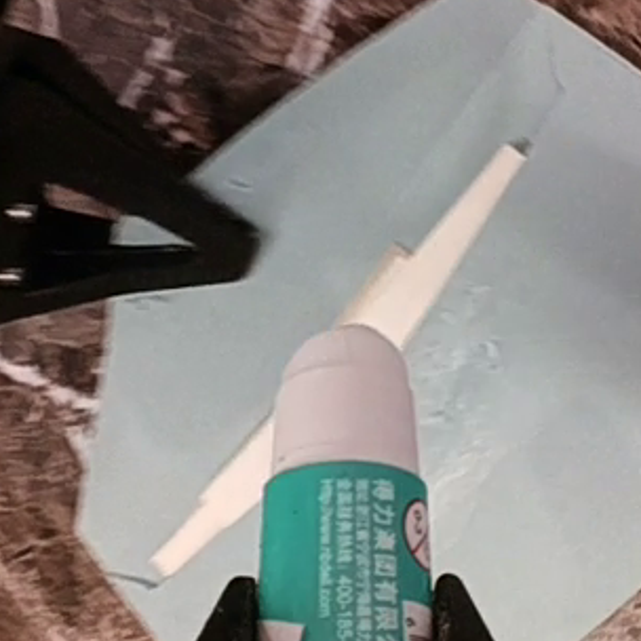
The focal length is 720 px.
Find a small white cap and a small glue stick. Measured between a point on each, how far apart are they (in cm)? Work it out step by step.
Small white cap: pixel (344, 401), depth ≈ 9.7 cm
Small glue stick: pixel (344, 580), depth ≈ 7.9 cm
Gap across the image ≈ 1.8 cm
Depth gap = 9.7 − 7.9 = 1.8 cm
Total distance = √(gap across the image² + depth gap²) = √(1.8² + 1.8²) = 2.5 cm
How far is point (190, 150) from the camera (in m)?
0.214
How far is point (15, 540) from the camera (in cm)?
24.0
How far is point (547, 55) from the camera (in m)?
0.170
